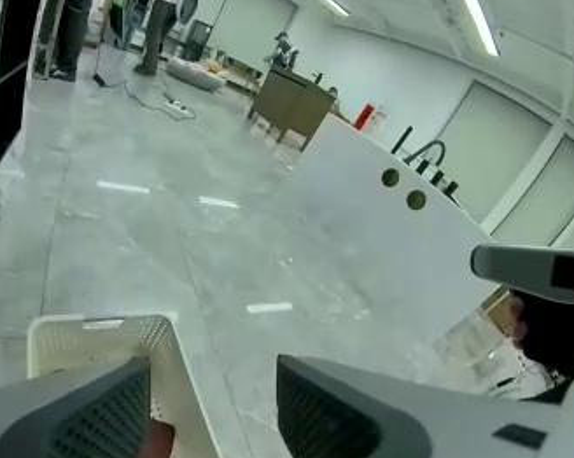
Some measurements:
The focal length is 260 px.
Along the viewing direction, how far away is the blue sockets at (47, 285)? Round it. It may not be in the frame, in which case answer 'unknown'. unknown
